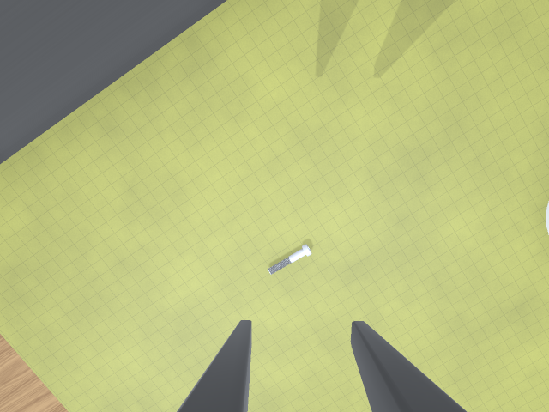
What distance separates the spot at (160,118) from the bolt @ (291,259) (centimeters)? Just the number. 14.9
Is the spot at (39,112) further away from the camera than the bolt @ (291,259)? no
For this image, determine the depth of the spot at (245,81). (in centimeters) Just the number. 29.4
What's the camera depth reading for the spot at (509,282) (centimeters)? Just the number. 32.7
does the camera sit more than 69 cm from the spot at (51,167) no
